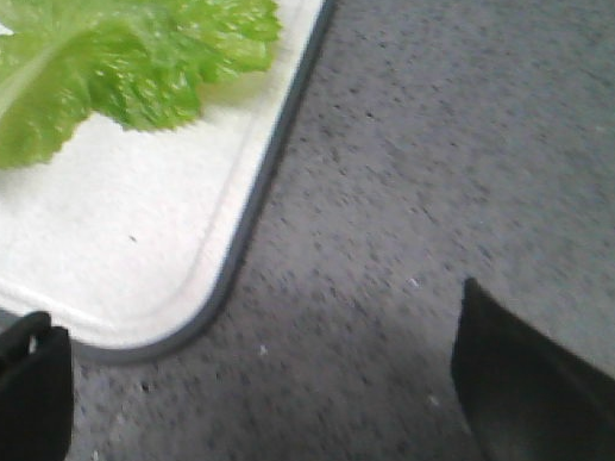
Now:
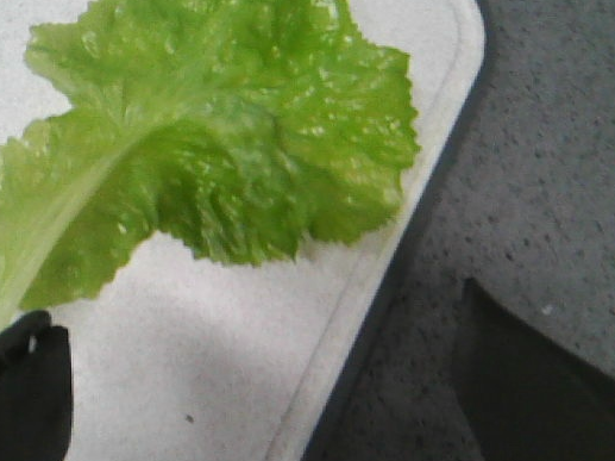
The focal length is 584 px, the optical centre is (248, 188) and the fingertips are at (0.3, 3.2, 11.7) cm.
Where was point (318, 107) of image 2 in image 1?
[203, 9]
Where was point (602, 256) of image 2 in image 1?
[440, 107]
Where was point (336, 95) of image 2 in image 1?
out of view
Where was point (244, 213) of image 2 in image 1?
[158, 93]
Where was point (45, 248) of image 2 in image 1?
[3, 103]
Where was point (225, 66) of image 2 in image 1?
out of view
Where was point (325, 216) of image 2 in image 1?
[217, 80]
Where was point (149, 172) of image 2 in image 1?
[80, 66]
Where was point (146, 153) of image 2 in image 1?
[77, 54]
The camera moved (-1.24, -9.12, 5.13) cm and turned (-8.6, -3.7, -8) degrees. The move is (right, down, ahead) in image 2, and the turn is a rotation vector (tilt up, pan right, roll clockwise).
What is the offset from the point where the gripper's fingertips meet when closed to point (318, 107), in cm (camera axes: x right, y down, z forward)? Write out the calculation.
Match in image 1: (203, 9)
Lens distortion: small
Corrected for the turn = (203, 9) rotated by (8.6, 3.7, 8) degrees = (272, -94)
Disparity in y = -94 - 107 = -201 px
Pixels from centre = -94 - 188 = -282 px
Depth = (focal length · move down - pixels from centre · move ahead) / disparity = (584 · (-9.12) - (-282) · 5.13) / (-201) = (-5326.08 - (-1446.66)) / (-201) = -3879.42 / (-201) = 19.3 cm
Right of the camera = (x - centre x) · depth / focal length = (318 - 248) · 19.3 / 584 = 2.3 cm
Down from the camera = (y - centre y) · depth / focal length = (107 - 188) · 19.3 / 584 = -2.7 cm
Offset = (right, down, depth) - fingertips = (2.3, -2.7, 19.3) - (0.3, 3.2, 11.7) = (2.0, -5.9, 7.6) cm
Is that point where the fingertips would close? no
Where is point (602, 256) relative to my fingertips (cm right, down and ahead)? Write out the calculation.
Match in image 1: (440, 107)
Lens distortion: small
Corrected for the turn = (440, 107) rotated by (8.6, 3.7, 8) degrees = (506, 44)
Disparity in y = 44 - 256 = -212 px
Pixels from centre = 44 - 188 = -144 px
Depth = (focal length · move down - pixels from centre · move ahead) / disparity = (584 · (-9.12) - (-144) · 5.13) / (-212) = (-5326.08 - (-738.72)) / (-212) = -4587.36 / (-212) = 21.6 cm
Right of the camera ≈ 12.9 cm
Down from the camera ≈ 2.5 cm
Offset = (right, down, depth) - fingertips = (12.9, 2.5, 21.6) - (0.3, 3.2, 11.7) = (12.6, -0.7, 9.9) cm
Is that point where the fingertips would close? no
